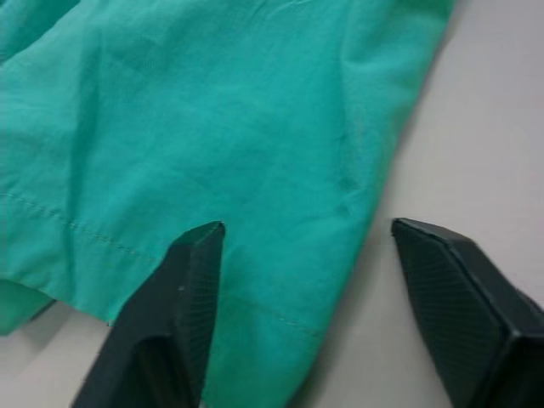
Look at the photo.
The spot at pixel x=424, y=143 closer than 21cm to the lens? Yes
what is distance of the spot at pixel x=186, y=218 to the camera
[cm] Roughly 11.0cm
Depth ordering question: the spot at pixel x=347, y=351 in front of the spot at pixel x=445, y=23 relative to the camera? Yes
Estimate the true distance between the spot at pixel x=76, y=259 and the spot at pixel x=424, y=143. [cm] Roughly 11.9cm
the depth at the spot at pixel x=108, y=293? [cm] Roughly 10.8cm
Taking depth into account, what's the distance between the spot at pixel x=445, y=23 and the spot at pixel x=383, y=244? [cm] Roughly 8.1cm
